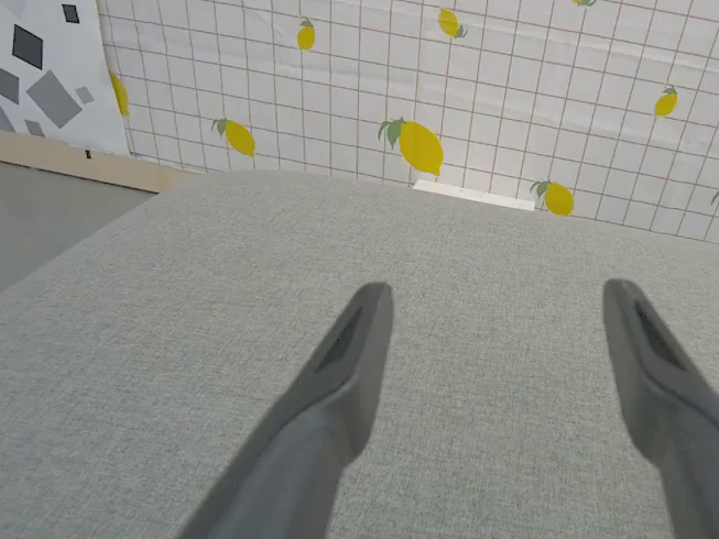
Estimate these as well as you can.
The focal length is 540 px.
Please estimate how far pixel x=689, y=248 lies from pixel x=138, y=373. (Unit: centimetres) 37.3
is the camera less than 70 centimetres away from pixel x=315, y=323 yep
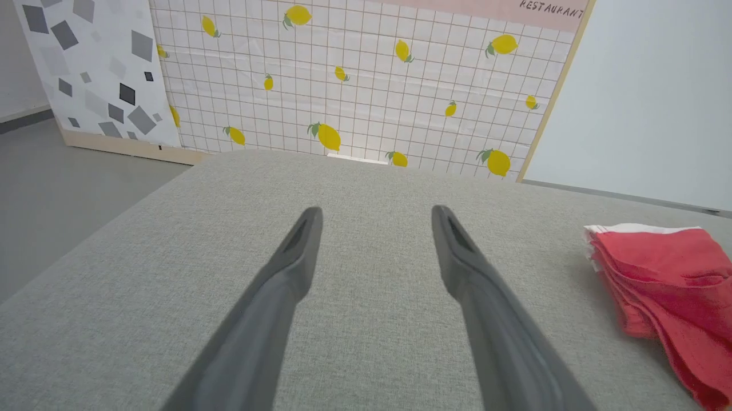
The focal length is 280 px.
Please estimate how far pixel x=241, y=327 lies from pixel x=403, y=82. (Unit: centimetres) 87.8
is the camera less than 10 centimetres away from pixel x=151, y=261 nope
